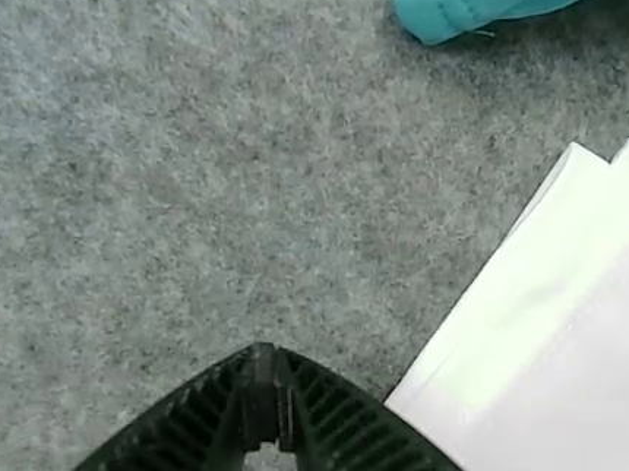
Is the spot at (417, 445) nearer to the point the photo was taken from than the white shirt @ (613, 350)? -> Yes
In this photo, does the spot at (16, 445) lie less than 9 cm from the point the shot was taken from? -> No
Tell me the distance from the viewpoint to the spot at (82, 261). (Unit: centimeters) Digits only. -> 16.1
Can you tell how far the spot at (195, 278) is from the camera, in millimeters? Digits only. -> 163
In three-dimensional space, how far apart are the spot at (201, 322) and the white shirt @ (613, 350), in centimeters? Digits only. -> 10.5
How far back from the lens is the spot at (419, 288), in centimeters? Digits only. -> 16.8
